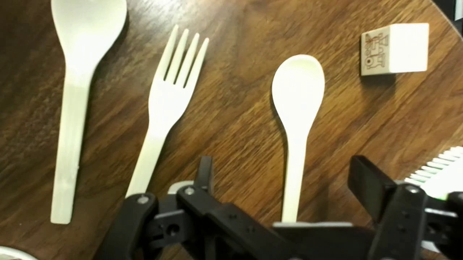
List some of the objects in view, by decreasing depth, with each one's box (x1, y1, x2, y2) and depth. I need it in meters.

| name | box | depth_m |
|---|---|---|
| white brush | [404, 146, 463, 200] | 0.210 |
| cream plastic spoon | [272, 55, 325, 222] | 0.186 |
| white wooden block | [360, 23, 429, 75] | 0.174 |
| cream plastic fork | [126, 25, 209, 197] | 0.165 |
| cream plastic spoon | [51, 0, 127, 224] | 0.147 |

